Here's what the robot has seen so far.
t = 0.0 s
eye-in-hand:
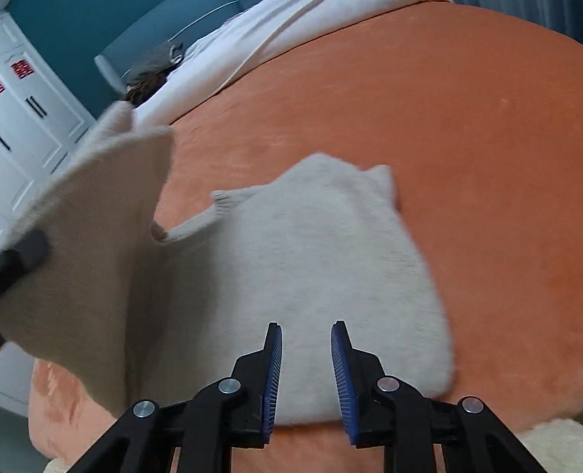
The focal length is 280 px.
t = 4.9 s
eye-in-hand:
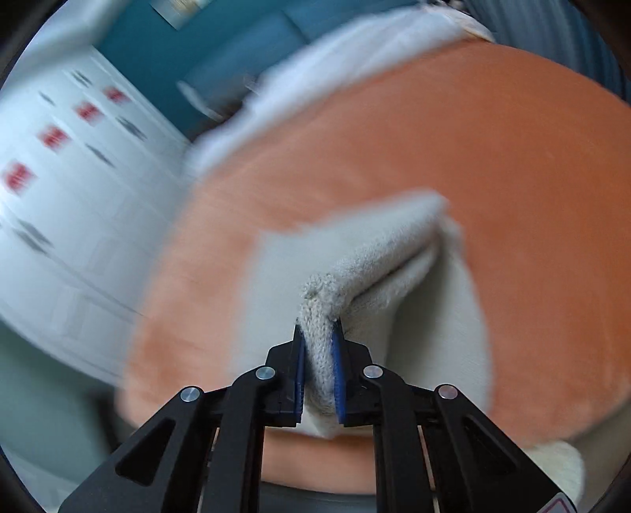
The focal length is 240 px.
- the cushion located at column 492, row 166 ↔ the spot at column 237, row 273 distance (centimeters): 48
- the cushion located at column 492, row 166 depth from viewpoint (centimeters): 27
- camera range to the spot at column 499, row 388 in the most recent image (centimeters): 14
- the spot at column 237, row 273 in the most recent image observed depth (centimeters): 46
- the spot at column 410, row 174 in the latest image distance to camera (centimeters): 35
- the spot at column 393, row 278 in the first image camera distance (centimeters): 20
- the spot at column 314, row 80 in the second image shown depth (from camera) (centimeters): 76
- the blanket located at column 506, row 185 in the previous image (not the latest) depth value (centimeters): 21
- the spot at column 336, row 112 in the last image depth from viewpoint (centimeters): 70
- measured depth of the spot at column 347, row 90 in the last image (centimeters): 78
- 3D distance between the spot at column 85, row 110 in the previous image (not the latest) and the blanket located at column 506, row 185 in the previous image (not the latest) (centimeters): 247
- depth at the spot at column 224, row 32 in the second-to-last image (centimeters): 89
